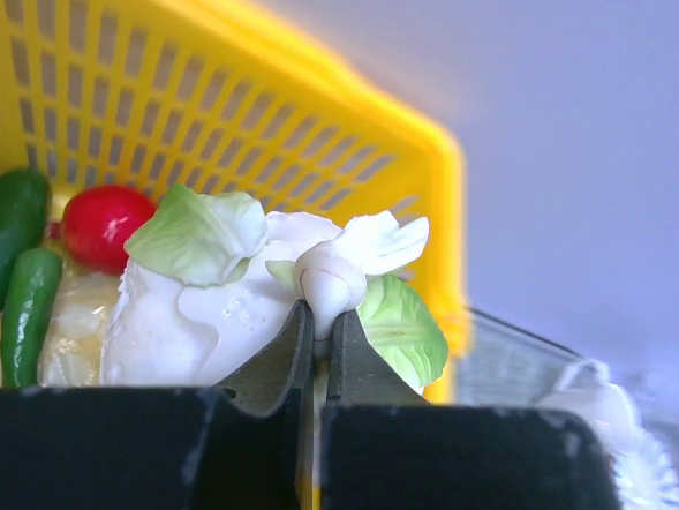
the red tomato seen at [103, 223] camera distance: 34.6 centimeters
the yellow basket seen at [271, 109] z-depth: 30.1 centimeters
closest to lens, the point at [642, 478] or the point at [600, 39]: the point at [600, 39]
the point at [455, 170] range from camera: 31.6 centimeters
